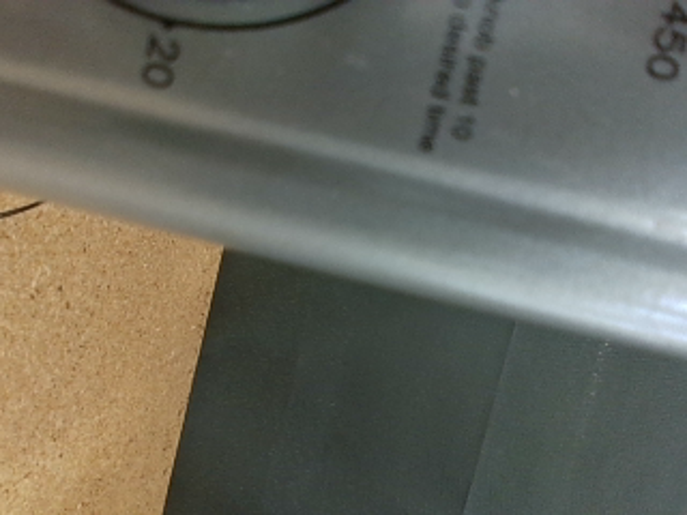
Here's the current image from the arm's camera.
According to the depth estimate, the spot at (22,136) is 57 millimeters from the camera.
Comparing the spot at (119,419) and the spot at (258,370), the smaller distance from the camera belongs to the spot at (119,419).
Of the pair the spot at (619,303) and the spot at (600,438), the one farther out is the spot at (600,438).
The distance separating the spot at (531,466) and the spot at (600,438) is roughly 44 millimeters.
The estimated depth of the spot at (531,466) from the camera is 405 millimeters.
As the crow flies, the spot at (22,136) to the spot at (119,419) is 319 millimeters.
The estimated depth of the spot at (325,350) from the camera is 427 millimeters.
